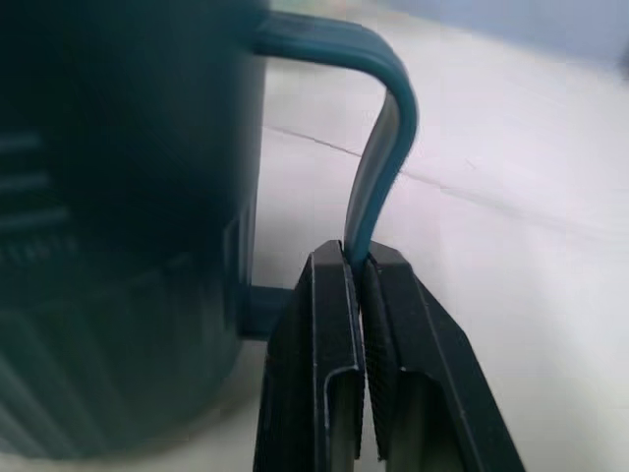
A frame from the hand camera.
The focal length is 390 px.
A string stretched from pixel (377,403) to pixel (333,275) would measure 0.9 in.
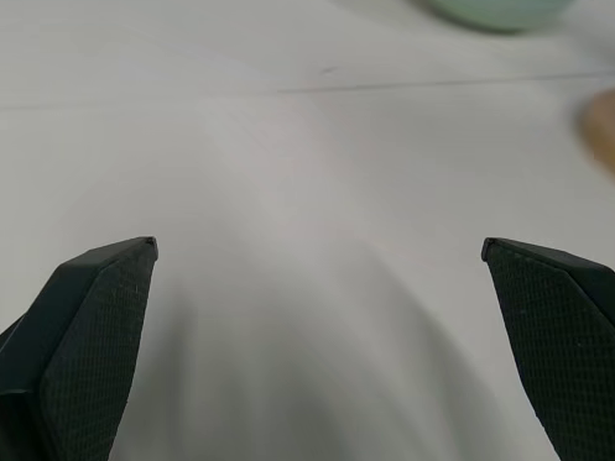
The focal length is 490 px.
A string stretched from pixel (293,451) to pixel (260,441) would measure 0.4 in.
